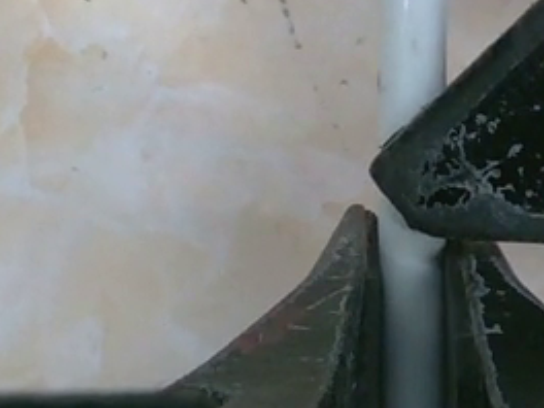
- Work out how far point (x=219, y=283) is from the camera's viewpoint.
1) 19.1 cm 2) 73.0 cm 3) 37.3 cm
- 1) 19.1 cm
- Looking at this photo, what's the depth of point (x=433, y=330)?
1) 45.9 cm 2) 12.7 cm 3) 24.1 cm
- 2) 12.7 cm
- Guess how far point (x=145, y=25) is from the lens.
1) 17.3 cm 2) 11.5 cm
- 1) 17.3 cm
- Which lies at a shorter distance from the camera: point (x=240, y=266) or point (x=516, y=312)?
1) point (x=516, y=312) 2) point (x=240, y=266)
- 1) point (x=516, y=312)
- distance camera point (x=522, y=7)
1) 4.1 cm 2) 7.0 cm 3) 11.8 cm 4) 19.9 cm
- 4) 19.9 cm
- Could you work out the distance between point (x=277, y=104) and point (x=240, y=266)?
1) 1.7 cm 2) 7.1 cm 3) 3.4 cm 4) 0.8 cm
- 3) 3.4 cm
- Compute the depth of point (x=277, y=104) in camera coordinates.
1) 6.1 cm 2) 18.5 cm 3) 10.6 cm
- 2) 18.5 cm
